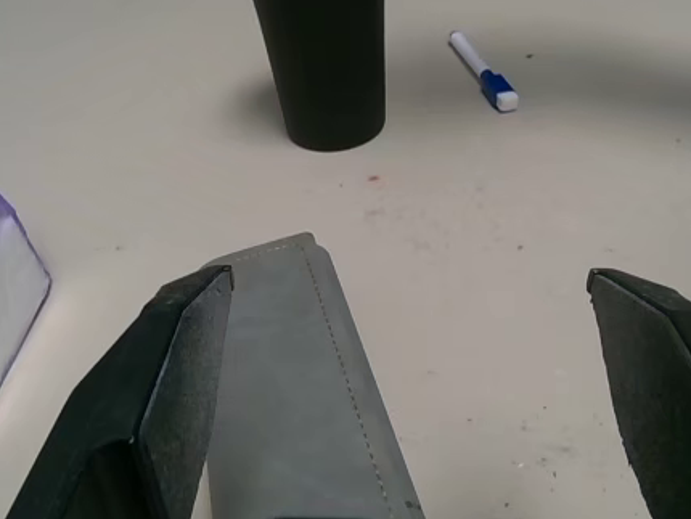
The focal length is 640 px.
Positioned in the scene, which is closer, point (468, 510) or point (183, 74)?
point (468, 510)

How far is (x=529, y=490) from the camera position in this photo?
0.199 m

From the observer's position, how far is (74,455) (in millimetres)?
74

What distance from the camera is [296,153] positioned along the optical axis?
358 millimetres

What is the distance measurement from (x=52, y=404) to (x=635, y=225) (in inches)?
10.12

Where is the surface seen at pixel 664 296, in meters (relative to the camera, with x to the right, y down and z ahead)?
(0.051, 0.006, 0.100)

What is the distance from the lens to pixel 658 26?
1.409ft

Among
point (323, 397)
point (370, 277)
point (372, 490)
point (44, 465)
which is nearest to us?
point (44, 465)

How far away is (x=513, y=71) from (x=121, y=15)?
371mm

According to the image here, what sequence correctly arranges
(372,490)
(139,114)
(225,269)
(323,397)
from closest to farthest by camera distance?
(225,269)
(372,490)
(323,397)
(139,114)

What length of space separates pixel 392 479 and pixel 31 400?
0.150m

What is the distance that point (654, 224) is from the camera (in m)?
0.281

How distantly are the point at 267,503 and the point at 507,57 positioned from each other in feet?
1.124

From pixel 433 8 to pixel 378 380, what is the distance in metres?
0.367

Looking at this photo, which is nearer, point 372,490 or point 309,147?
point 372,490

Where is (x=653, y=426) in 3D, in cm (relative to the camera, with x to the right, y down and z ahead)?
(4.6, 2.5, 9.5)

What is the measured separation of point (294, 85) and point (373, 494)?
220mm

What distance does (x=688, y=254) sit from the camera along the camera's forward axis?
26.5 cm

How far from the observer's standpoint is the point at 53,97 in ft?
1.471

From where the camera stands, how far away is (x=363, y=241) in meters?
0.294

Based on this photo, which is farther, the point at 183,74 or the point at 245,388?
the point at 183,74

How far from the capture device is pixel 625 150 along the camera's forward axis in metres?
0.326

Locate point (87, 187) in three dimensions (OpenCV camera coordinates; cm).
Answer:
(-14.6, -4.2, 35.4)
